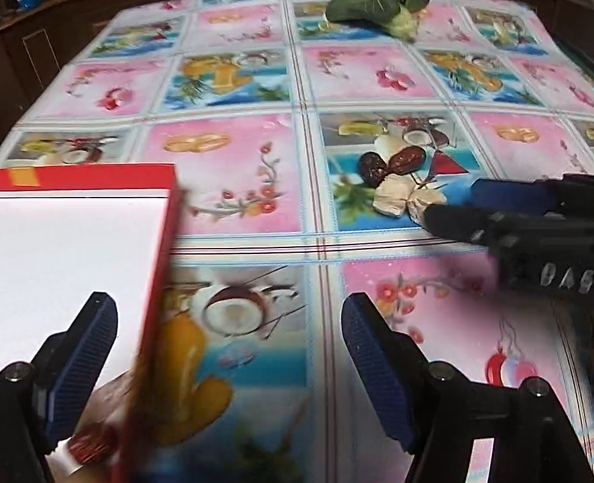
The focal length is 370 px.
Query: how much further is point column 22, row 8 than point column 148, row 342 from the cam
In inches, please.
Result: 28.2
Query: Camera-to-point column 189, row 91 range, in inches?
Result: 12.9
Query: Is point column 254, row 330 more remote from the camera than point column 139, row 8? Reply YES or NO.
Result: NO
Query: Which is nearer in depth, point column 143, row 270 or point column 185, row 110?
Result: point column 143, row 270
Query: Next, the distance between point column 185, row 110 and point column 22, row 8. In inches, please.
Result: 51.7
